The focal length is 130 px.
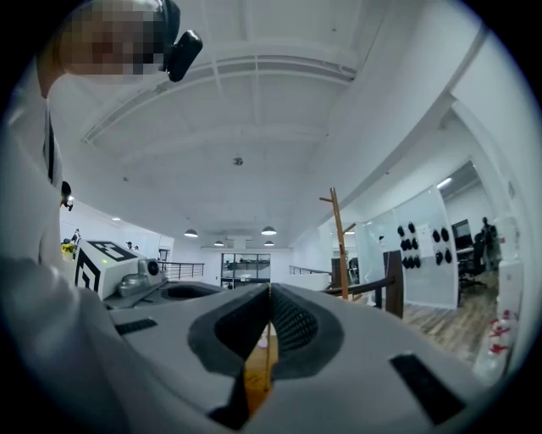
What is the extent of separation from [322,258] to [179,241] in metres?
6.493

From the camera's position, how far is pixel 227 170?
321.7cm

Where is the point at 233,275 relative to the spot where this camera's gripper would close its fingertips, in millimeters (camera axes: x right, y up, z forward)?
(-2055, -2965, 6165)

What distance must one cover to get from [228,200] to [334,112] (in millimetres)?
4078

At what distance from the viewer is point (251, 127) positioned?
2.181 m

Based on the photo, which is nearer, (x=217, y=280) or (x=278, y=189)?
(x=278, y=189)

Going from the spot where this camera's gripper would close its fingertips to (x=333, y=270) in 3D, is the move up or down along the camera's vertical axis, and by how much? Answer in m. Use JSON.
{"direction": "down", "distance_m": 1.011}

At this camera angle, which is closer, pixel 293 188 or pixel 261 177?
pixel 261 177

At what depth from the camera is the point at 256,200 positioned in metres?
4.612

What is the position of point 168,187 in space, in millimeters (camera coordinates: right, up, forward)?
(-3555, 1031, 3593)

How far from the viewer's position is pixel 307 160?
9.779 feet

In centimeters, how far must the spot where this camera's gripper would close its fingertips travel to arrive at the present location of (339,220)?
72.6

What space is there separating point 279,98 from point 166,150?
2.784 meters

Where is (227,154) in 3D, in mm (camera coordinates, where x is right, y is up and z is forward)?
(-1059, 1490, 2740)

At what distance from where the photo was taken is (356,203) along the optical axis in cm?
380.2

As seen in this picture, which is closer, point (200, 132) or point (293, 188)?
point (200, 132)

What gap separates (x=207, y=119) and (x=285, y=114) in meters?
1.466

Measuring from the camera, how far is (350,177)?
1.676m

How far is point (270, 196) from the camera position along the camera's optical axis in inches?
173.43

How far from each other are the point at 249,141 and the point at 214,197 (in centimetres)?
256.0

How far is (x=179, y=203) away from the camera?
4.496 m

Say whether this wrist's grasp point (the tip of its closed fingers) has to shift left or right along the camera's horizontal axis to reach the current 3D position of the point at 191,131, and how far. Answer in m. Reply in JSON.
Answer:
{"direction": "left", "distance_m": 1.652}

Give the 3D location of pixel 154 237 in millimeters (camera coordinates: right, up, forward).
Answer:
(-5799, -976, 4940)

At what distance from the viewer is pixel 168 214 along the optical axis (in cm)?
467.8

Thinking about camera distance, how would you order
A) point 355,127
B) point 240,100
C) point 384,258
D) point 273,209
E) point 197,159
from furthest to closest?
point 273,209 > point 197,159 > point 240,100 > point 355,127 > point 384,258

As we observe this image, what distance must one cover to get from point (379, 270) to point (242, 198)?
495.7cm

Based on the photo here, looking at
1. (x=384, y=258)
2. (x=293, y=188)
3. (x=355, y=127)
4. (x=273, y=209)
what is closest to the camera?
(x=384, y=258)
